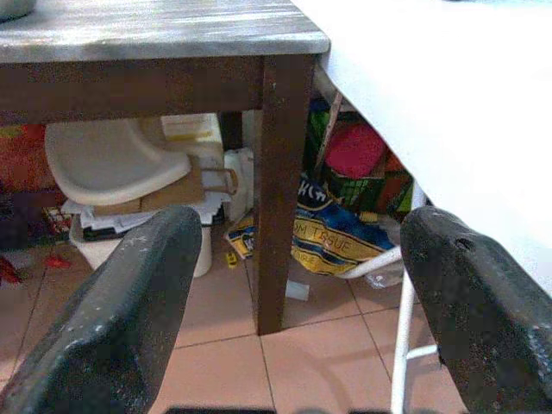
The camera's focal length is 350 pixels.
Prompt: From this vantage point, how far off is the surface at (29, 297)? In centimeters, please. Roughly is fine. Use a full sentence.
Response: The camera sees the surface at (29, 297) at a depth of 92 centimeters.

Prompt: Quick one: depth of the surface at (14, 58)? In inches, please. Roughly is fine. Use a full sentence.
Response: The surface at (14, 58) has a depth from the camera of 13 inches.

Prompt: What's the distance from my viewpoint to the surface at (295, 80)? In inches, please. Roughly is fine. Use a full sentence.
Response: From where the picture was taken, the surface at (295, 80) is about 16 inches away.

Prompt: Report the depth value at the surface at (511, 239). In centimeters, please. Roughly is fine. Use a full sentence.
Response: The distance between the lens and the surface at (511, 239) is 18 centimeters.

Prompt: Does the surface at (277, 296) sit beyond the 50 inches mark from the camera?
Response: Nope.

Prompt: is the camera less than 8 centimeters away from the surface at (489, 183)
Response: Nope.

